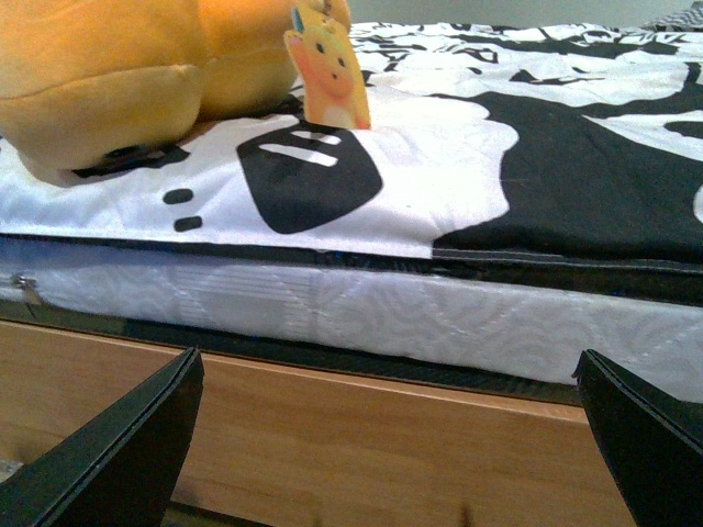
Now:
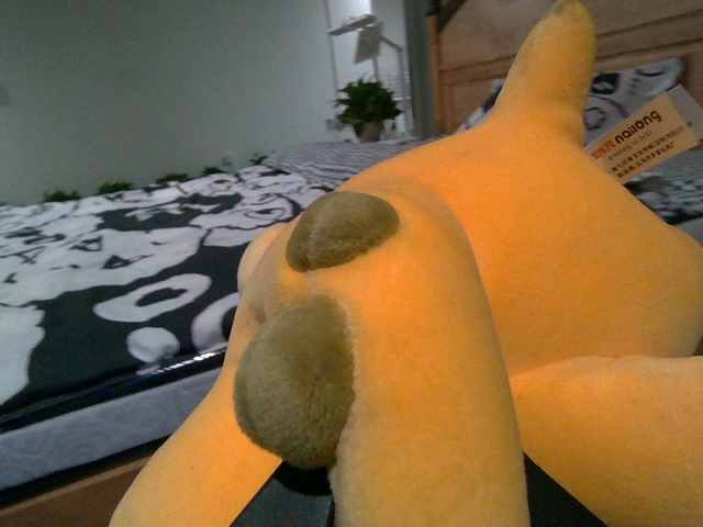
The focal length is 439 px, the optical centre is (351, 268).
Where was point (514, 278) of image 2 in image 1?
out of view
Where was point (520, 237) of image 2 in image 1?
out of view
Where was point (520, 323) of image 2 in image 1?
out of view
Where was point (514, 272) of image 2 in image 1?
out of view
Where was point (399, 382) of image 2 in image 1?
moved
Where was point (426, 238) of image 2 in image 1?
moved
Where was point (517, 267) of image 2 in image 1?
out of view
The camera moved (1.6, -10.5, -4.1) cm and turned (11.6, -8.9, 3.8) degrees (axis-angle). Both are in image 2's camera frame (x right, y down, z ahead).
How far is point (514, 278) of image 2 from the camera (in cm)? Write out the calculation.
In image 1: out of view, so can't triangulate
Depth by eye ≈ 11.1 cm
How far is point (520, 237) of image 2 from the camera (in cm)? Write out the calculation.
In image 1: out of view, so can't triangulate
Depth by eye ≈ 11.5 cm
